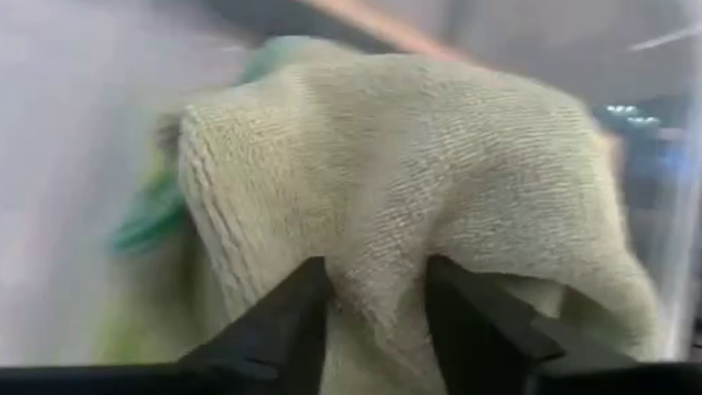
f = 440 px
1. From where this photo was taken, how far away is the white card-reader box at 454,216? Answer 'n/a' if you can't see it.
n/a
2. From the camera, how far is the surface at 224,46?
22.4 cm.
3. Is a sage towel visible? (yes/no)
Yes.
